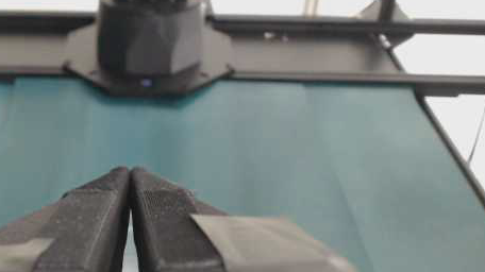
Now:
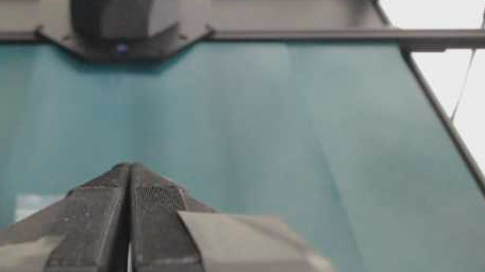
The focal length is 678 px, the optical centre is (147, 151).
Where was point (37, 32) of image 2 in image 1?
[65, 67]
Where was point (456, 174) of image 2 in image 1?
[470, 207]
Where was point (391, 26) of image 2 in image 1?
[406, 71]
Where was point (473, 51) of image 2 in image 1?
out of view
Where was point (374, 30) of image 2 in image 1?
[389, 74]
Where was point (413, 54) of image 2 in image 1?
[427, 99]
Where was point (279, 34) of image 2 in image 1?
[296, 76]
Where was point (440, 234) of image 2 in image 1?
[454, 260]
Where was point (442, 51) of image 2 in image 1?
[456, 96]
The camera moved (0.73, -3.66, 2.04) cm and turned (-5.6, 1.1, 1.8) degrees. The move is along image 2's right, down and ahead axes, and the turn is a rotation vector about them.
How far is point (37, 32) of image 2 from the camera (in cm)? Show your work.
In image 1: (65, 67)
Lens distortion: small
Without the rotation = (65, 67) rotated by (5.6, -1.1, -1.8) degrees = (47, 1)
Shift in y = 1 - 32 = -31 px
Pixels from centre = 1 - 151 = -150 px
Depth = (focal length × move down - pixels from centre × move ahead) / shift = (678 × (-3.66) - (-150) × 2.04) / (-31) = (-2481.48 - (-306)) / (-31) = -2175.48 / (-31) = 70.2 cm
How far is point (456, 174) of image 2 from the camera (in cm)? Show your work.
In image 1: (470, 207)
Lens distortion: small
Without the rotation = (470, 207) rotated by (5.6, -1.1, -1.8) degrees = (454, 131)
Shift in y = 131 - 174 = -43 px
Pixels from centre = 131 - 151 = -20 px
Depth = (focal length × move down - pixels from centre × move ahead) / shift = (678 × (-3.66) - (-20) × 2.04) / (-43) = (-2481.48 - (-40.8)) / (-43) = -2440.68 / (-43) = 56.8 cm
